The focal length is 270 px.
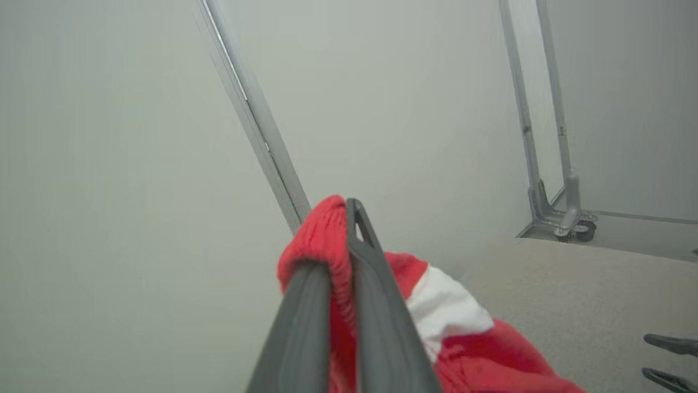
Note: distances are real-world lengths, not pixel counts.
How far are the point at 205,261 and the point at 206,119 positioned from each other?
0.266m

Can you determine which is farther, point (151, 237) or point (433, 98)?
point (433, 98)

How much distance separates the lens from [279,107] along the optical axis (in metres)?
0.542

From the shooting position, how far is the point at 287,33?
1.760ft

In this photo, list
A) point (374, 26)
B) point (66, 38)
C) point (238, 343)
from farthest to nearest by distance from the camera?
point (374, 26)
point (238, 343)
point (66, 38)

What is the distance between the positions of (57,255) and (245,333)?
349mm

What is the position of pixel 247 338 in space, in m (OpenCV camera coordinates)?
(-0.210, 0.311, 0.551)

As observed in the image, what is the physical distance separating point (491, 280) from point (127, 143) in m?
0.758

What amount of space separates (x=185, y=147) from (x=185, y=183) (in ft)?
0.212

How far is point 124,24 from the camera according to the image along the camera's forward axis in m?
0.411

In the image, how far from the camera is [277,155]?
552mm

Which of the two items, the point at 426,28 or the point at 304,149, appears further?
the point at 426,28

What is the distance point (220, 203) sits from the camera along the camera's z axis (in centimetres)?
50.8

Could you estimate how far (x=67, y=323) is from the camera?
403 mm

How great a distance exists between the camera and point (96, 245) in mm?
421

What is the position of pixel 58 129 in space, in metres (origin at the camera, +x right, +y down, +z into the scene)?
(-0.444, -0.093, 0.385)

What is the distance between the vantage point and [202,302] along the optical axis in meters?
0.506

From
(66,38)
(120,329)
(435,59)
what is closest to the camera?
(66,38)

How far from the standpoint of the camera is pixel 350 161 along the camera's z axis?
0.634m

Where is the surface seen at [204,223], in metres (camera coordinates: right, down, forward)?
(-0.269, 0.064, 0.497)

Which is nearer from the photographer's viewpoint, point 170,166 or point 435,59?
point 170,166

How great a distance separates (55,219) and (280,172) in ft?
1.200

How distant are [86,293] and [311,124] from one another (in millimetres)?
497
